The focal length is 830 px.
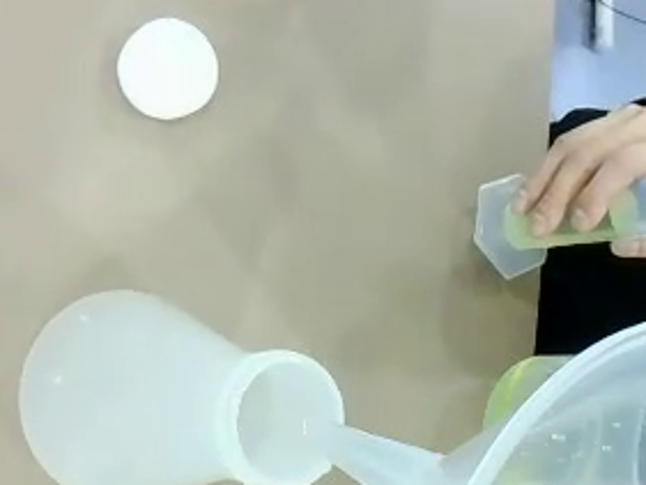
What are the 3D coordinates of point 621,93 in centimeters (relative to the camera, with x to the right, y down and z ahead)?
(80.8, -42.9, 216.3)

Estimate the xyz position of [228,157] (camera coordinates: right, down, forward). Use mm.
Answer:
(-52, -48, 458)

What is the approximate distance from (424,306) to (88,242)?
0.728 feet

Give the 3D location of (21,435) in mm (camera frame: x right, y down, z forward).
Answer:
(-147, 89, 376)

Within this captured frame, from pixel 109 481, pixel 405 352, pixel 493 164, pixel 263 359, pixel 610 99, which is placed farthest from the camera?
pixel 610 99

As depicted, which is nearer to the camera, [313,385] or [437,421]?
[313,385]

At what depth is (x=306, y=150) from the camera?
487 mm

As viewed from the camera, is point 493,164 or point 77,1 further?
point 493,164

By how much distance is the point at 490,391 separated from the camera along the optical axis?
0.553 metres

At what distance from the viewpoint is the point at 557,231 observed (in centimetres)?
45.7

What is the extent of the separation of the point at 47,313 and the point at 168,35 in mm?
159

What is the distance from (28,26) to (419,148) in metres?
0.258

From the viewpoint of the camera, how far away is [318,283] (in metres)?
0.483

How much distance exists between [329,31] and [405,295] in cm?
17.2

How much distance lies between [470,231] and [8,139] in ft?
1.007

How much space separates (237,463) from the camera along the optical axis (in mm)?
259

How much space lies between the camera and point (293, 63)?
48.9cm

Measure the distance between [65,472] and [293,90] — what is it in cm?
25.0

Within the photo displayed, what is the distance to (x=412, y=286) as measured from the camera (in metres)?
0.523

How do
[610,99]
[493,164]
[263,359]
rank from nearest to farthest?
[263,359] → [493,164] → [610,99]

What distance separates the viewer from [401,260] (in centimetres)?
52.0

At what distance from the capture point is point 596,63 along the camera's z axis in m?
2.117

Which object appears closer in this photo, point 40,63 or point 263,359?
point 263,359
